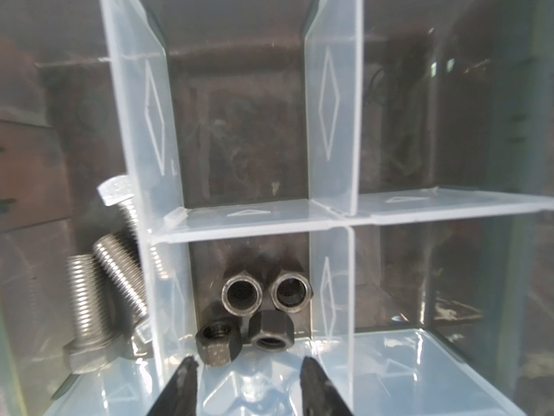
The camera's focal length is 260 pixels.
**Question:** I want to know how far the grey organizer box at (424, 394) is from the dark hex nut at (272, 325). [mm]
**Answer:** I get 66 mm.

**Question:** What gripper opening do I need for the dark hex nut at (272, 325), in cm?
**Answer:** It measures about 2.3 cm.

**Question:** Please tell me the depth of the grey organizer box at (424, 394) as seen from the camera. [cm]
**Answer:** It's about 10.5 cm away.

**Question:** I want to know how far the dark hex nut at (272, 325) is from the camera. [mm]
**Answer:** Somewhere near 127 mm.

